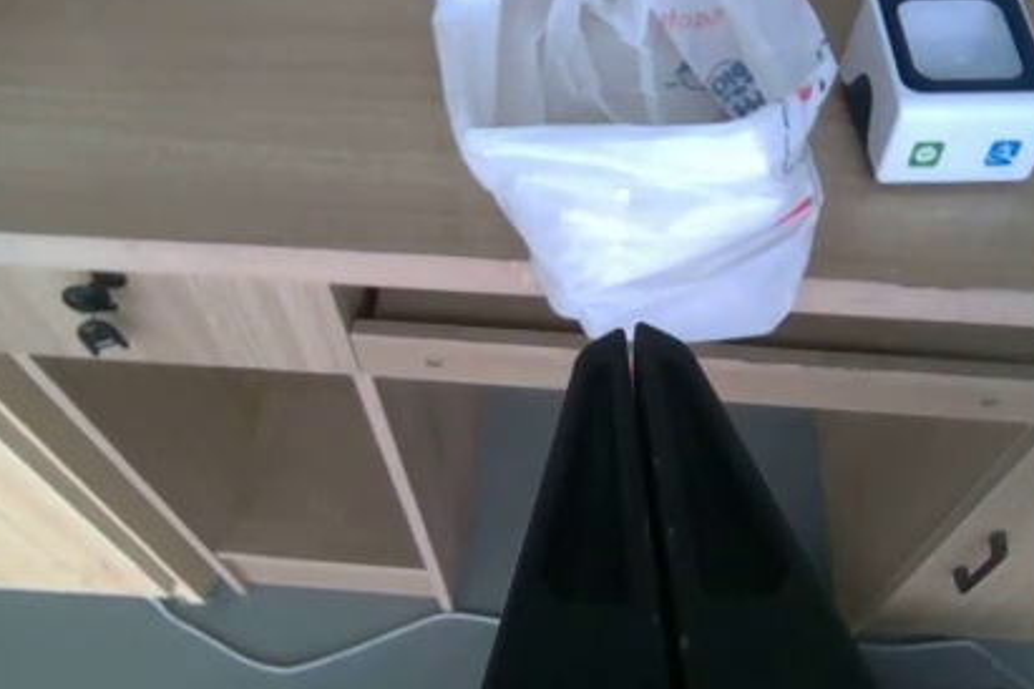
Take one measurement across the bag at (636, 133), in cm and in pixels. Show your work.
Physical size ≈ 16.4 cm
Edges: (456, 133), (808, 133)
Apparent size = 808 - 456 = 352 px
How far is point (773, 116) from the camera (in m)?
0.341
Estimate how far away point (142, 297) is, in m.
0.503
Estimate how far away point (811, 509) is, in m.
1.079
